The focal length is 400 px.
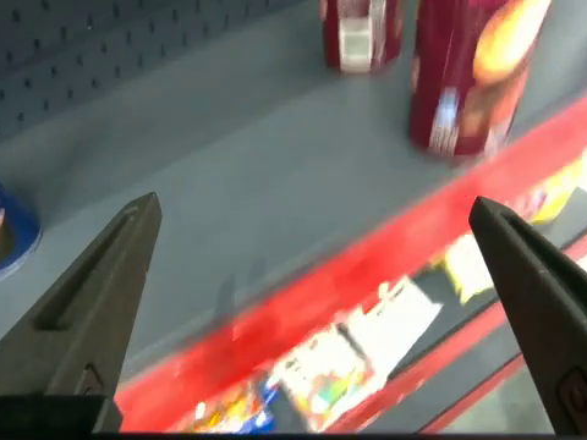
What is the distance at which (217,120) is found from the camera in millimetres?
339

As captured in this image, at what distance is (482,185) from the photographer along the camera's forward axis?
0.864 feet

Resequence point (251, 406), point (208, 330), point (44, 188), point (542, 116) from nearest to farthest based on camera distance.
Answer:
point (208, 330), point (542, 116), point (44, 188), point (251, 406)

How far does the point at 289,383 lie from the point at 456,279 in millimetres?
311

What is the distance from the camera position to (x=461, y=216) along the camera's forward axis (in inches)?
10.52

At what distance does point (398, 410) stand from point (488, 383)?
0.22 m

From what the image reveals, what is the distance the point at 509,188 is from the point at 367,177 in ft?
0.33

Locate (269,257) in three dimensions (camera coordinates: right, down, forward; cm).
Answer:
(-1.4, 2.3, 24.2)

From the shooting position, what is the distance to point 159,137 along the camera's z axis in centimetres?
34.1

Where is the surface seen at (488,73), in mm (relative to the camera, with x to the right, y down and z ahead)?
(99, -74, 203)

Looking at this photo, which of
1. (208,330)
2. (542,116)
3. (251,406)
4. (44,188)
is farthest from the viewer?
(251,406)

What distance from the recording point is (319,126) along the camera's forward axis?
1.007 ft

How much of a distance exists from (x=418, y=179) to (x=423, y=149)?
0.02 metres

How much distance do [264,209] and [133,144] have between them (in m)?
0.15

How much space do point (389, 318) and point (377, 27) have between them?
43.8 centimetres

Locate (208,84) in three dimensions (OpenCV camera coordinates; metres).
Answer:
(-0.080, -0.127, 0.376)

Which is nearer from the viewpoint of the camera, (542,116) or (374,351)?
(542,116)

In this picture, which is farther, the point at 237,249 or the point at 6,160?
the point at 6,160

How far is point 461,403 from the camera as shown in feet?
2.98

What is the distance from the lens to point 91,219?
0.970ft

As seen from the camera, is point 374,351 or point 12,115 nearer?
point 12,115

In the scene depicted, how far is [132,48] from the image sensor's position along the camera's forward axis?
1.294 ft

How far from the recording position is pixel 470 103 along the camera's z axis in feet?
0.71
